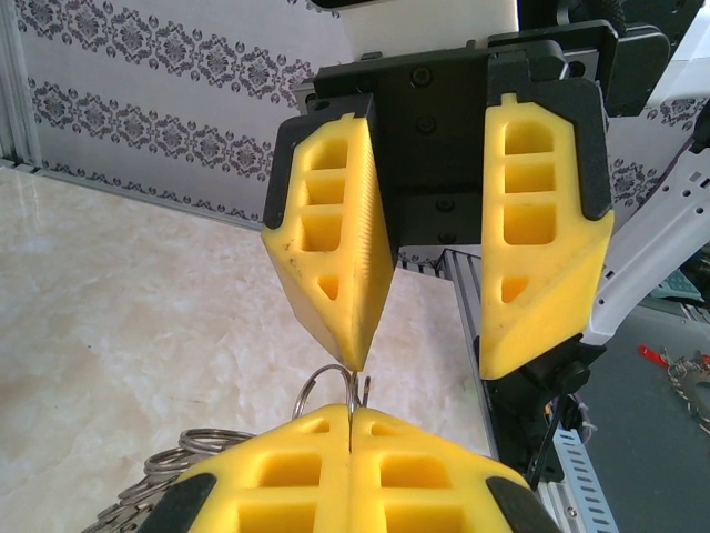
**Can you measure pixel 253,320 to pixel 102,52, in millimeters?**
I'd say 450 millimeters.

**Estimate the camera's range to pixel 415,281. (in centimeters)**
Estimated at 69.2 centimeters.

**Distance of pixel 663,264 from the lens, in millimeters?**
About 389 millimeters.

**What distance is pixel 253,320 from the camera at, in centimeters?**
It's roughly 53.9 centimeters from the lens.

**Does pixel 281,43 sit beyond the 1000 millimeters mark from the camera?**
No

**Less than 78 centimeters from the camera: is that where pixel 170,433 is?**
Yes

